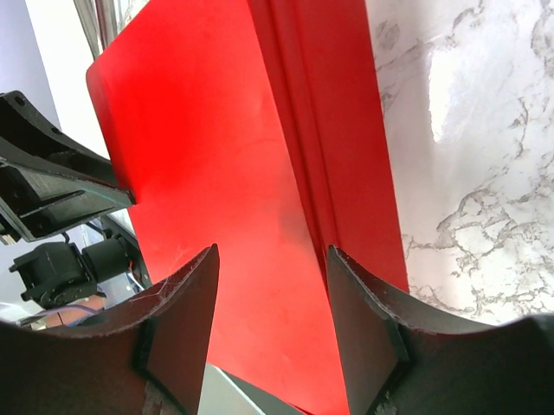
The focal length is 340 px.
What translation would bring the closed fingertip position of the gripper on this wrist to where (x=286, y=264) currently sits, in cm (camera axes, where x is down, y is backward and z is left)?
(0.6, -1.4, -0.7)

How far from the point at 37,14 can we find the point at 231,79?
589mm

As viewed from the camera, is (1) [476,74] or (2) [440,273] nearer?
(1) [476,74]

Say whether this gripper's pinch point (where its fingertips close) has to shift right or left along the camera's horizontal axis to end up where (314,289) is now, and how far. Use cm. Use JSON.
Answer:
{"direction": "right", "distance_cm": 2.0}

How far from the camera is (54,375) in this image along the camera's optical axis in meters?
0.045

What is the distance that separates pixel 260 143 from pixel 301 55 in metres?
0.040

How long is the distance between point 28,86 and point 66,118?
0.131 meters

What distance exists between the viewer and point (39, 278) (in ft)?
1.507

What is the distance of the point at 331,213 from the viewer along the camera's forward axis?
15.5 centimetres

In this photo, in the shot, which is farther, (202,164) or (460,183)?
(202,164)

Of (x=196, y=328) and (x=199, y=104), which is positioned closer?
(x=196, y=328)

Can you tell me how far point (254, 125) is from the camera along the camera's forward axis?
146 mm

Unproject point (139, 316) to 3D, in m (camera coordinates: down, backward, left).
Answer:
(0.025, -0.076, 0.031)

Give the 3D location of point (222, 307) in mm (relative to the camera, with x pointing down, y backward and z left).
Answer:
(65, -222, 34)

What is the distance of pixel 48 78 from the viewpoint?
61.2cm

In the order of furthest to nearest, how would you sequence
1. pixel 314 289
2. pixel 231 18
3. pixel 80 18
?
1. pixel 80 18
2. pixel 314 289
3. pixel 231 18

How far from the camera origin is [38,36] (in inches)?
22.53

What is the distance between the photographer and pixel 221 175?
0.176m

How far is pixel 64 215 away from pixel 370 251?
0.769 feet

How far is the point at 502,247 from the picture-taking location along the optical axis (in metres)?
0.159

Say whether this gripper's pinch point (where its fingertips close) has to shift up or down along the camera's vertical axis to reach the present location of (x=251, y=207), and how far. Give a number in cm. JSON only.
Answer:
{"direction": "up", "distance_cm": 2.1}

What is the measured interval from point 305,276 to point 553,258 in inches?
4.24

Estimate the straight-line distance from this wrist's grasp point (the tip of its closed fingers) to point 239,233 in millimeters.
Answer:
39

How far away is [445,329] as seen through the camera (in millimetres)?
62

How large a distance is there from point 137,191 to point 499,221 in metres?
0.237

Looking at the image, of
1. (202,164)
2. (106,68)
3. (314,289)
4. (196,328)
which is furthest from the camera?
(106,68)

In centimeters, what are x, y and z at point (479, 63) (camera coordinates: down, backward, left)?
(-6.2, -14.2, -8.7)
